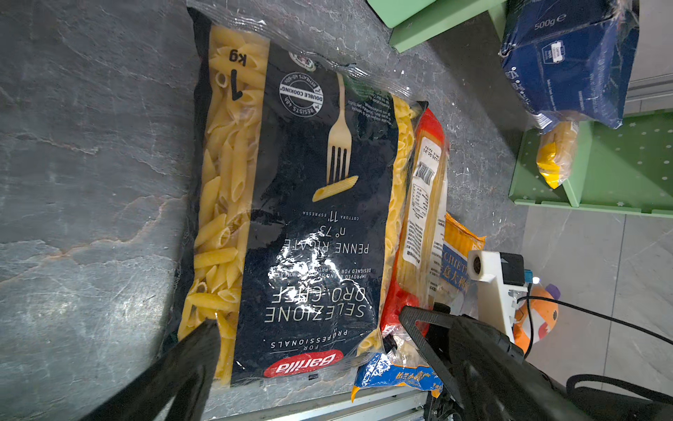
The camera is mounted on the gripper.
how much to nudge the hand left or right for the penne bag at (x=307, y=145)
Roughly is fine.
2 centimeters left
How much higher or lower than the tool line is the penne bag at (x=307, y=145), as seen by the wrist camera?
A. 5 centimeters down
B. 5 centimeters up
B
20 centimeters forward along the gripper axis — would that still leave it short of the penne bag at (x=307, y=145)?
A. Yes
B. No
B
